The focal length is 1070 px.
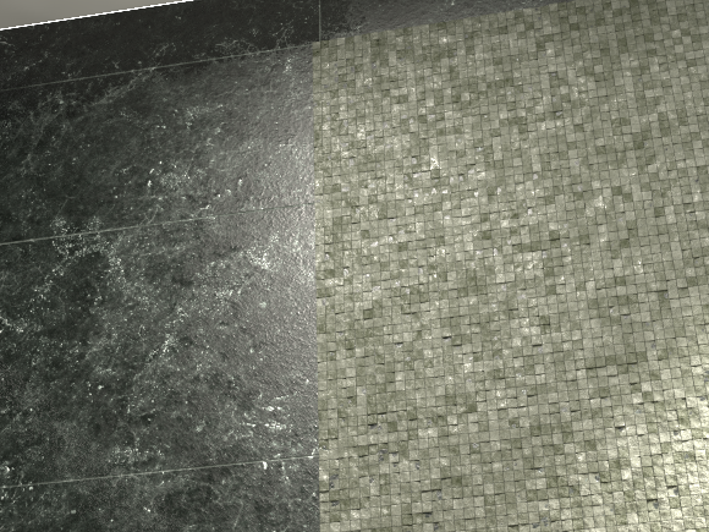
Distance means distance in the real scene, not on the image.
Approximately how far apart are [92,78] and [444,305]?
109 centimetres

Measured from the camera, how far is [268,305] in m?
2.34

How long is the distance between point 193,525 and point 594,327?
89 cm

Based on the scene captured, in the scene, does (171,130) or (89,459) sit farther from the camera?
(171,130)

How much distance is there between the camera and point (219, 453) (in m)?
2.25

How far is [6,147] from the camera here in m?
2.68

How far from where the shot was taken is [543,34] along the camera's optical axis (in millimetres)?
2408

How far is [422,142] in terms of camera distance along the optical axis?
7.83 ft

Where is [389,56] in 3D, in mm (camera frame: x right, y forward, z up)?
(83, 2492, 491)

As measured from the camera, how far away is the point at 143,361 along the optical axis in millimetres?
2370

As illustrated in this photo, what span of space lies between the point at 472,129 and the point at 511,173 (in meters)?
0.15

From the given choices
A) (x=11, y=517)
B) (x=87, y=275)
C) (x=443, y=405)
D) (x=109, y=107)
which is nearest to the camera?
(x=443, y=405)

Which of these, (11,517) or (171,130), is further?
(171,130)

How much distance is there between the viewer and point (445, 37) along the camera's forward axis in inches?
97.4

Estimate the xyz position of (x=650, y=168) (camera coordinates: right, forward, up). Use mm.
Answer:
(631, 2219, 208)

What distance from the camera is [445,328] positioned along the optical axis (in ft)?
7.25

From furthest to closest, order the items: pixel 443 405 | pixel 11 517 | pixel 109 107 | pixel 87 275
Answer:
pixel 109 107
pixel 87 275
pixel 11 517
pixel 443 405

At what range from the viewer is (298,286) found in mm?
2339

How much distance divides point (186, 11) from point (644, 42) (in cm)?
114

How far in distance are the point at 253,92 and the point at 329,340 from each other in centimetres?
66

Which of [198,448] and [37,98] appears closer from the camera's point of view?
[198,448]

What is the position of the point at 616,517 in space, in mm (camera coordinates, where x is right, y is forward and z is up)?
(491, 1986, -472)

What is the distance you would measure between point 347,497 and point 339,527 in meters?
0.06
